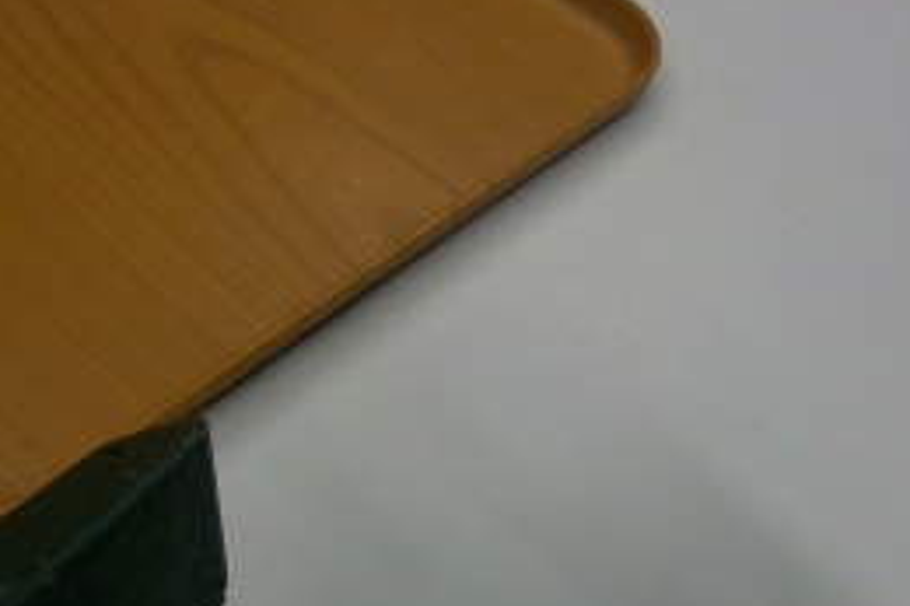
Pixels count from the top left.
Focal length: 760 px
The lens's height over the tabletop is 0.171 metres.
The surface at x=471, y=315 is 0.000 metres above the tabletop.
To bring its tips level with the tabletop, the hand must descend 0.071 metres.
